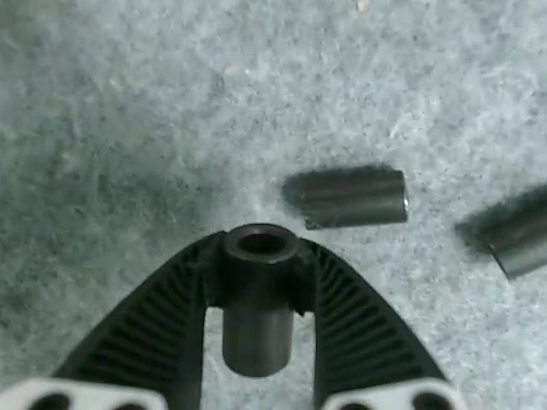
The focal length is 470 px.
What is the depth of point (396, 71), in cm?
15.1
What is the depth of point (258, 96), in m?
0.159
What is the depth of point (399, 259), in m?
0.165
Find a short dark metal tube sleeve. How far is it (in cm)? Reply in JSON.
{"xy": [246, 322], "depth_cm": 11.1}
